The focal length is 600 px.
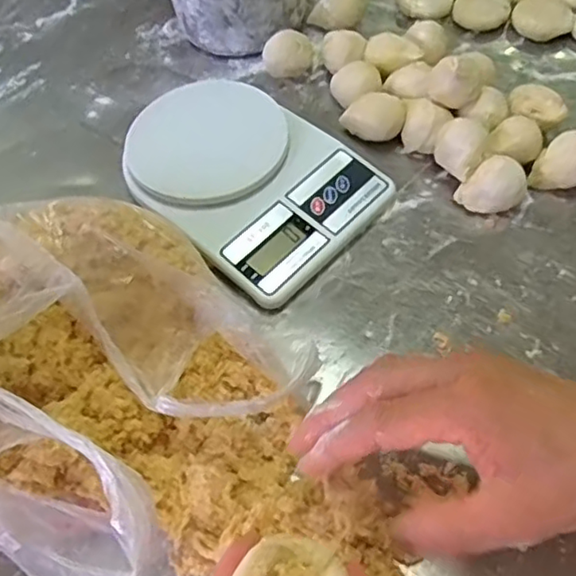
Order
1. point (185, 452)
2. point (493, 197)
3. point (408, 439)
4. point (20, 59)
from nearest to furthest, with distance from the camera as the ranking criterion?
1. point (408, 439)
2. point (185, 452)
3. point (493, 197)
4. point (20, 59)

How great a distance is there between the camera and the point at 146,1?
0.671 meters

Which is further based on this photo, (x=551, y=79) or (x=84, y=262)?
(x=551, y=79)

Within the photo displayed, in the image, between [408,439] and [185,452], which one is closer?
[408,439]

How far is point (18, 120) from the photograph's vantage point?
580 mm

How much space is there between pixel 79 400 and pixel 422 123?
1.134ft

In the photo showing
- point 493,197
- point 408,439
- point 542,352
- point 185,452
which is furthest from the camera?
point 493,197

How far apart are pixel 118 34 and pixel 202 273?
374mm

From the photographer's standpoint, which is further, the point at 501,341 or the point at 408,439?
the point at 501,341

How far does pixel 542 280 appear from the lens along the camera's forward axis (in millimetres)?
449

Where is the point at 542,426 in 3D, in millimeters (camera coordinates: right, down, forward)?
(110, 59, 258)

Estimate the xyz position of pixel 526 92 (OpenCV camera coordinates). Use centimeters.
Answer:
(20.0, -16.4, 50.3)

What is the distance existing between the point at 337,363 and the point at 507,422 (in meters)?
0.176

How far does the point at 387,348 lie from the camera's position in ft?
1.409

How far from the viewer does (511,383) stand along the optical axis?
26.8 cm

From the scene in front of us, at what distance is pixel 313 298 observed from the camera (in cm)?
45.6

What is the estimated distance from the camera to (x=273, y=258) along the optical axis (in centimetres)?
45.8

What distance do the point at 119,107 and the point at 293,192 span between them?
0.219 meters

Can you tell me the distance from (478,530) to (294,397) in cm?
15.7

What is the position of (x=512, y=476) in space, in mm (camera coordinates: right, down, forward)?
(96, 81, 257)

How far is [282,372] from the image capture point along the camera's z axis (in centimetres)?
38.8

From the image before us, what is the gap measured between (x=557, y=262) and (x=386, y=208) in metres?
0.136

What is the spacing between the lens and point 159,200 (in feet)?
1.581
